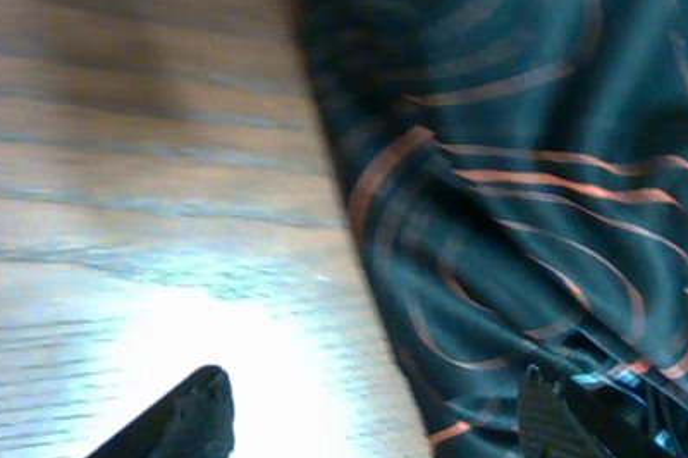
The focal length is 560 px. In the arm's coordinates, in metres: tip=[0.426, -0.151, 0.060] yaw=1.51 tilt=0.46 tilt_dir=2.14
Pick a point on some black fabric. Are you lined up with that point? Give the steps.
Black fabric: at (563, 114)
Where the gripper would land: (283, 272)
Error right in the picture ≈ 0.067 m
Error up in the picture ≈ 0.045 m
Picture right, in the arm's axes = (cos(yaw), sin(yaw)) = (cos(1.51), sin(1.51)) = (0.061, 0.998)
Picture up, in the arm's axes = (-sin(yaw), cos(yaw)) = (-0.998, 0.061)
Move = error right × picture right + error up × picture up = 0.067 × (0.061, 0.998) + 0.045 × (-0.998, 0.061) = (-0.041, 0.070) m
New position = tip + move = (0.426, -0.151) + (-0.041, 0.070) = (0.385, -0.081) m
Distance to move = √((-0.041)² + 0.070²) = 0.081 m
Lined up (within 0.02 m)? 0.081 ≥ 0.02, so no
